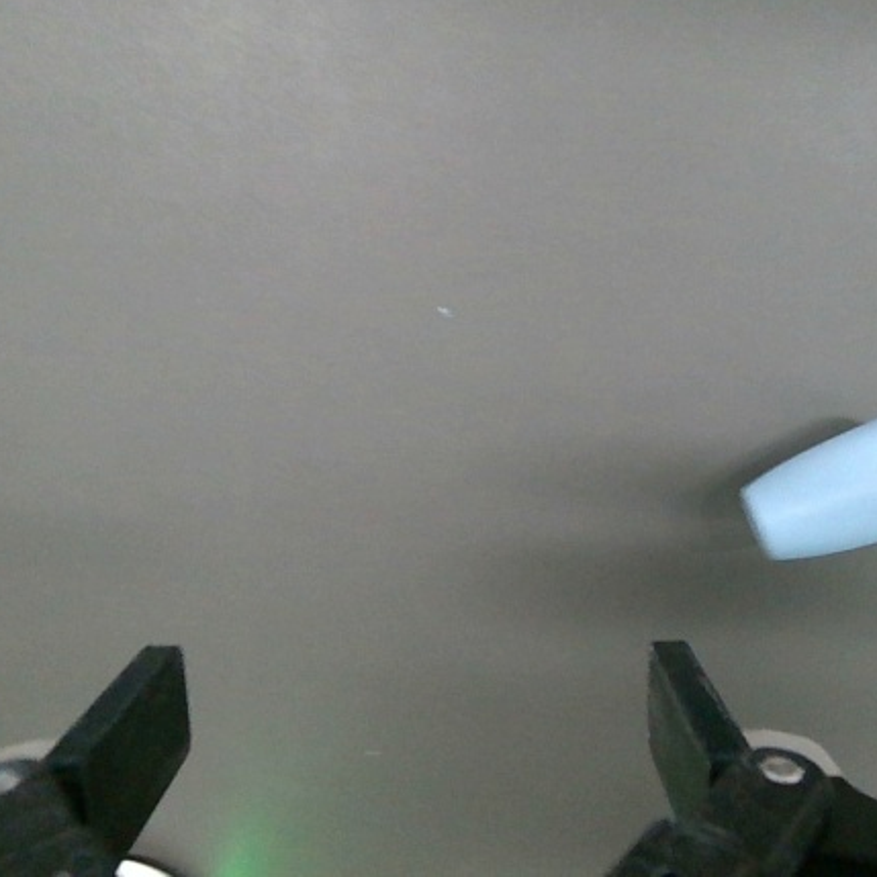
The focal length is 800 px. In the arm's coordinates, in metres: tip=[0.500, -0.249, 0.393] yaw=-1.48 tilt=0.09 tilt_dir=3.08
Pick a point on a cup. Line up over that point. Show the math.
Cup: at (861, 489)
Spot straight below the gripper: (464, 381)
Offset right in the picture ≈ 0.251 m
Offset up in the picture ≈ -0.061 m
Picture right, in the arm's axes = (cos(yaw), sin(yaw)) = (cos(-1.48), sin(-1.48)) = (0.091, -0.996)
Picture up, in the arm's axes = (-sin(yaw), cos(yaw)) = (0.996, 0.091)
Move = offset right · picture right + offset up · picture up = 0.251 · (0.091, -0.996) + (-0.061) · (0.996, 0.091) = (-0.038, -0.256) m
New position = tip + move = (0.500, -0.249) + (-0.038, -0.256) = (0.462, -0.505) m
Distance to move = √((-0.038)² + (-0.256)²) = 0.259 m
Lined up before moving (within 0.02 m)? 0.259 ≥ 0.02, so no
